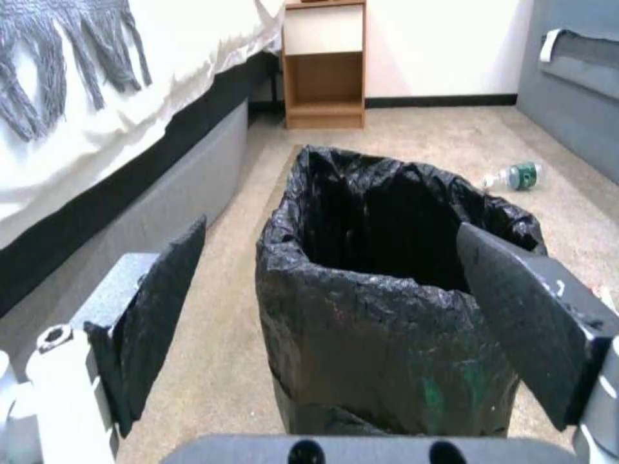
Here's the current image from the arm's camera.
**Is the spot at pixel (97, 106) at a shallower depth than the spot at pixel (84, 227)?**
Yes

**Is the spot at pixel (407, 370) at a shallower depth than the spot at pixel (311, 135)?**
Yes

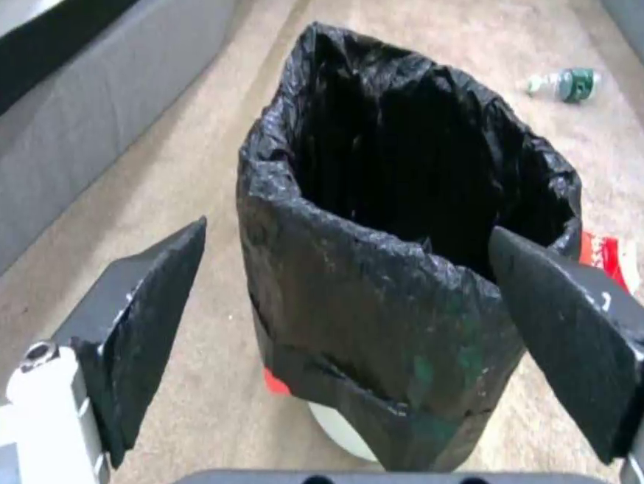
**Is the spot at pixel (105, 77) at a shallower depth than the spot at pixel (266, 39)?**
Yes

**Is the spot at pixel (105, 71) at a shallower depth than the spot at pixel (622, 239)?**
Yes

